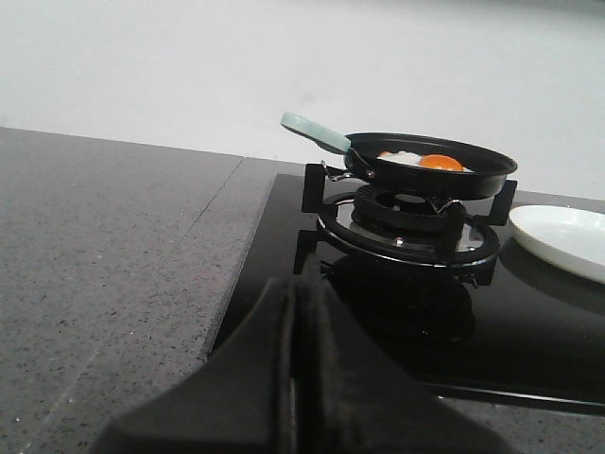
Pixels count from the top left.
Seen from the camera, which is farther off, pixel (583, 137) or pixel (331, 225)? Pixel (583, 137).
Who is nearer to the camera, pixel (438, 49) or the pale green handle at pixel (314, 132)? The pale green handle at pixel (314, 132).
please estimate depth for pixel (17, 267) 333 mm.
